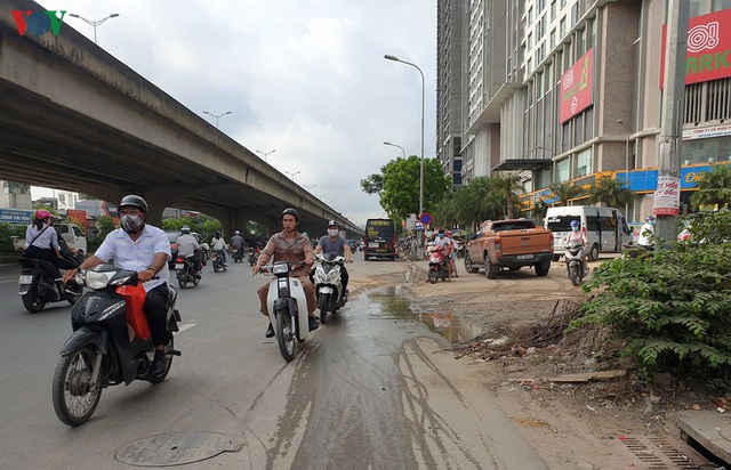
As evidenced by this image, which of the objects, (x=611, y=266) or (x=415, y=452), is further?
(x=611, y=266)

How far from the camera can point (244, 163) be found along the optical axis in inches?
1235

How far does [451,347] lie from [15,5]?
12.5 metres

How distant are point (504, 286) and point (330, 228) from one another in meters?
5.85

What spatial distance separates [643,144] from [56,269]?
38.3m

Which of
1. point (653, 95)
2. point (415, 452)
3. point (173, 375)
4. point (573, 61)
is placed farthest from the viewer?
point (573, 61)

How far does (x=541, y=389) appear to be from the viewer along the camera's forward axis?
4473 mm

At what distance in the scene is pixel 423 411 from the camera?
3992 millimetres

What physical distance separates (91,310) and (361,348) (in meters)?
3.42

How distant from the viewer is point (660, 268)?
419cm

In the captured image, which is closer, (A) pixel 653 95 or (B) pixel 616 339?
(B) pixel 616 339

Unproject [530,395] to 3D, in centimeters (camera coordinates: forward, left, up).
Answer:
(437, -149, -145)

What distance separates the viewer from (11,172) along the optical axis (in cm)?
2908

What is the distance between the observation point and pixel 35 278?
29.2 feet

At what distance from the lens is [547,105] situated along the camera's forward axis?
164 ft

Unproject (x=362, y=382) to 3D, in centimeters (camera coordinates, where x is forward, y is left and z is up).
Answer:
(477, 3, -146)

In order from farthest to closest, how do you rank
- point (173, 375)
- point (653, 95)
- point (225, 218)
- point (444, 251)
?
point (225, 218) > point (653, 95) > point (444, 251) > point (173, 375)

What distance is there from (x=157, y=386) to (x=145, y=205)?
175 cm

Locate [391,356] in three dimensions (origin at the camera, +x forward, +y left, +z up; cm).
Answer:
(586, -31, -147)

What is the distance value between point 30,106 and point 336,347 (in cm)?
1390

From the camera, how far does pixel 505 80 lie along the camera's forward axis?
65.2 meters

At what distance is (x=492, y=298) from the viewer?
1047cm

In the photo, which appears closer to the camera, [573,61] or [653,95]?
[653,95]
